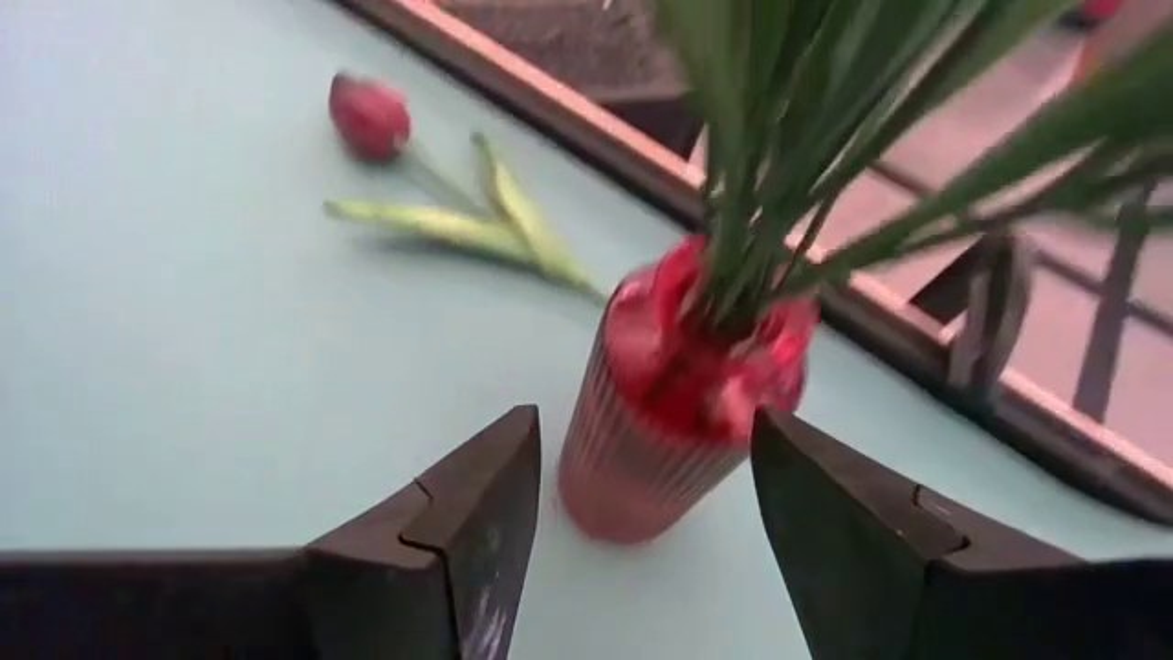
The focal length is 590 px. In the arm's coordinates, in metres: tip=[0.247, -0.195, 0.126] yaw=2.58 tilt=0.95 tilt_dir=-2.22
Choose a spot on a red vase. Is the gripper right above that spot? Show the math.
Red vase: at (677, 396)
Where the gripper would land: (582, 574)
Offset right in the picture ≈ 0.008 m
Offset up in the picture ≈ 0.013 m
Picture right, in the arm's axes = (cos(yaw), sin(yaw)) = (cos(2.58), sin(2.58)) = (-0.846, 0.533)
Picture up, in the arm's axes = (-sin(yaw), cos(yaw)) = (-0.533, -0.846)
Move = offset right · picture right + offset up · picture up = 0.008 · (-0.846, 0.533) + 0.013 · (-0.533, -0.846) = (-0.014, -0.007) m
New position = tip + move = (0.247, -0.195) + (-0.014, -0.007) = (0.233, -0.202) m
Length of the move = √((-0.014)² + (-0.007)²) = 0.016 m
Lined up (within 0.02 m)? 0.016 < 0.02, so yes
